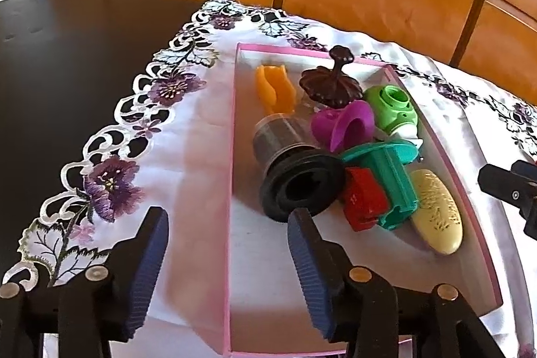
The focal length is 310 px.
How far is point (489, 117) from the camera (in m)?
0.34
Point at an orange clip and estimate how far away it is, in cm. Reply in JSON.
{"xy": [274, 88], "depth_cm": 27.9}
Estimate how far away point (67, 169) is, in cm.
22.5
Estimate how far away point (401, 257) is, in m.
0.18
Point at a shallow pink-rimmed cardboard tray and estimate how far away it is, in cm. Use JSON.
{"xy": [266, 317], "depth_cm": 15.3}
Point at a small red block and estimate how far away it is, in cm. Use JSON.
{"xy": [366, 202], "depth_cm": 17.9}
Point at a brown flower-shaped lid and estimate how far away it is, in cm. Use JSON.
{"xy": [327, 88], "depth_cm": 26.8}
